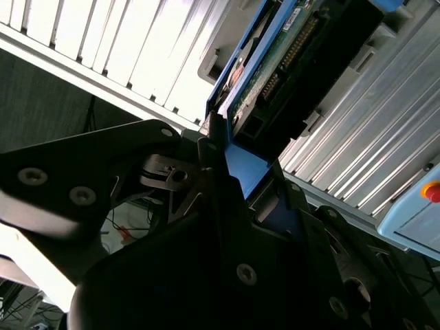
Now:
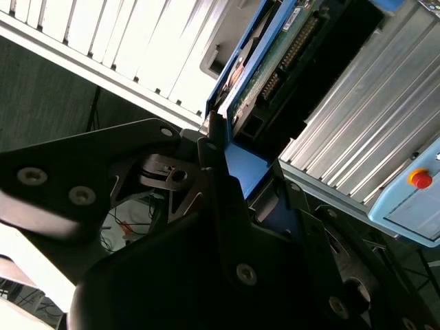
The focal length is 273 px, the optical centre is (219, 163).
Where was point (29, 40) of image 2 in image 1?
[11, 43]
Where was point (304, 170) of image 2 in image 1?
[310, 182]
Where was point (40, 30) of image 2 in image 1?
[25, 33]
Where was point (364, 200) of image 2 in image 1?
[372, 212]
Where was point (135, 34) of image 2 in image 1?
[127, 36]
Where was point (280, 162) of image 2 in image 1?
[284, 173]
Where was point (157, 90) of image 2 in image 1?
[152, 97]
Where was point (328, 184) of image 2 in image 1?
[335, 196]
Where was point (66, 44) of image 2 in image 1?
[53, 48]
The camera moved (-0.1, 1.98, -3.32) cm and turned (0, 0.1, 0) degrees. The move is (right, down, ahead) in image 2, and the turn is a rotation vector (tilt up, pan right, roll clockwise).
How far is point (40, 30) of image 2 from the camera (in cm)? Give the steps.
Match in image 1: (25, 33)
Lens distortion: small
Corrected for the turn = (25, 33) rotated by (0, -0.1, 0) degrees = (24, 33)
Shift in x = 24 - 40 = -16 px
Pixels from centre = 24 - 219 = -195 px
Depth = (focal length × move right - pixels from centre × move ahead) / shift = (273 × (-0.1) - (-195) × (-3.32)) / (-16) = (-27.3 - 647.4) / (-16) = -674.7 / (-16) = 42.2 cm
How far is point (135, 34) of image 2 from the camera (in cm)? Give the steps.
Match in image 1: (127, 36)
Lens distortion: small
Corrected for the turn = (127, 36) rotated by (0, -0.1, 0) degrees = (126, 36)
Shift in x = 126 - 135 = -9 px, too small to triangulate
Depth ≈ 41.6 cm
